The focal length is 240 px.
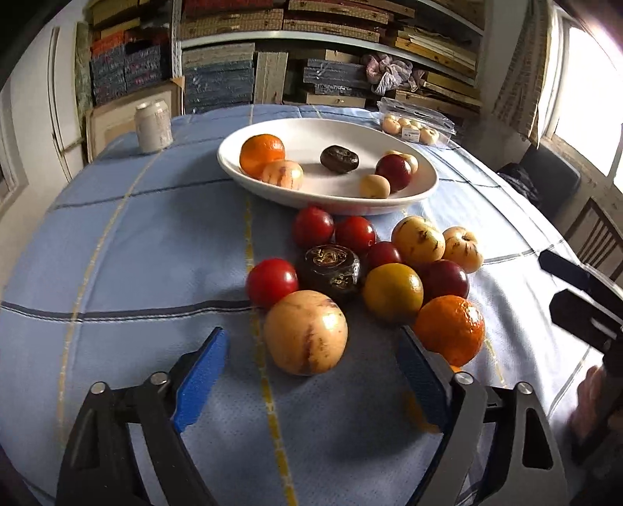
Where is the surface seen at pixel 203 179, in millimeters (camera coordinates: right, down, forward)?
(-128, -99, 247)

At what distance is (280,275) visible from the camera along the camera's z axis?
133mm

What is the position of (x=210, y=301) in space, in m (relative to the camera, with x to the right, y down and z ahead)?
(-0.067, 0.024, 0.147)

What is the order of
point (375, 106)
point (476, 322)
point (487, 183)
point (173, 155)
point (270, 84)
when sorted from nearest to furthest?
1. point (476, 322)
2. point (173, 155)
3. point (487, 183)
4. point (270, 84)
5. point (375, 106)

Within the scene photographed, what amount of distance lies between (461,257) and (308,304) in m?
0.13

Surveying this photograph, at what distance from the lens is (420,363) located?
8.3 cm

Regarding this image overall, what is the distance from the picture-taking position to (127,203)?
21.0 centimetres

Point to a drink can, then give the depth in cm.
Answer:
[153, 127], 27.6 cm

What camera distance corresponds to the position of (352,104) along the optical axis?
3.785 ft

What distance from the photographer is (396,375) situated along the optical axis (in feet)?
0.41

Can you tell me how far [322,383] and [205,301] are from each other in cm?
9.0

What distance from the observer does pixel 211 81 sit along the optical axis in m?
0.92

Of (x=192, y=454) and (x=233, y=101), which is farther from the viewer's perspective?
(x=233, y=101)

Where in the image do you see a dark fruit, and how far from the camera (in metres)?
(339, 159), 0.246 metres

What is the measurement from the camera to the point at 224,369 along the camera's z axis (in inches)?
4.65

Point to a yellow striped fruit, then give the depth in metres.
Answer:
[306, 332], 0.104 metres

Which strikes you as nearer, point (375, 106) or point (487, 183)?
point (487, 183)

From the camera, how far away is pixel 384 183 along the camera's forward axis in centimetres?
21.0

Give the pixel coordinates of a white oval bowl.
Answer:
[413, 195]

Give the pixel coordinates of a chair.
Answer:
(600, 241)

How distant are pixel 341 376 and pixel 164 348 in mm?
107

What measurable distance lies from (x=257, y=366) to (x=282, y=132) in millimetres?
318
